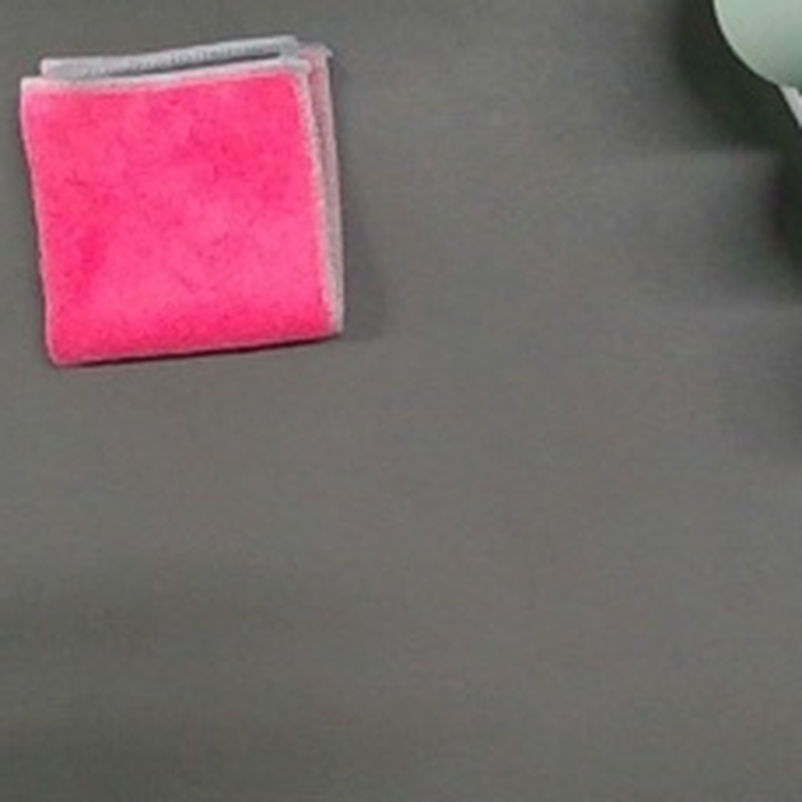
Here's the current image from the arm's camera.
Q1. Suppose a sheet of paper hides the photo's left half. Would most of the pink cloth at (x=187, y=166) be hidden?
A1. yes

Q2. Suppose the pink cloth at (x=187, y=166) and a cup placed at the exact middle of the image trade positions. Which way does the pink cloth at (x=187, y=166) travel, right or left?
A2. right

